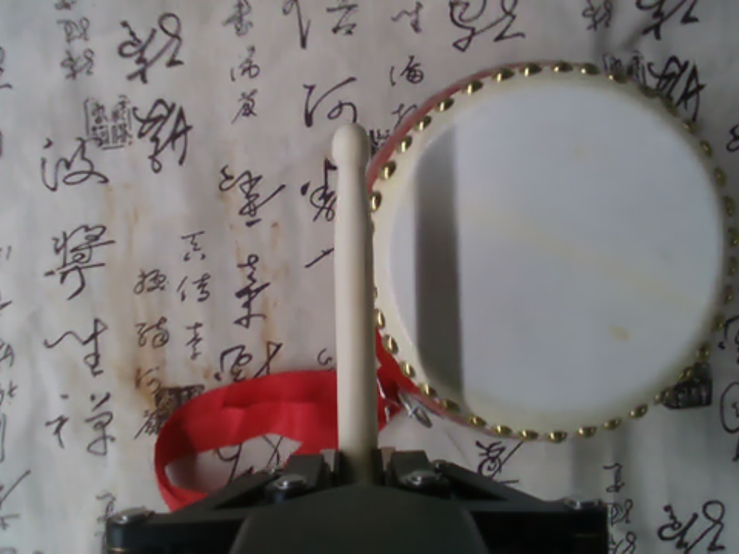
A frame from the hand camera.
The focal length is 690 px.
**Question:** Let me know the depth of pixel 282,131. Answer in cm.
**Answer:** 41.1 centimeters

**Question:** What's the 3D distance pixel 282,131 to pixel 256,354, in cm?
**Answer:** 13.4 centimeters

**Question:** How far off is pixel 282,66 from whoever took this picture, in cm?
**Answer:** 40.9 centimeters

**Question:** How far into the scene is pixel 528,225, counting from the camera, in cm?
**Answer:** 29.5 centimeters

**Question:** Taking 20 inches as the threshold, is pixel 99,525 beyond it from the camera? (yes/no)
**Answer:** no

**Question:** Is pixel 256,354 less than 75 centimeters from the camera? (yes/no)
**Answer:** yes

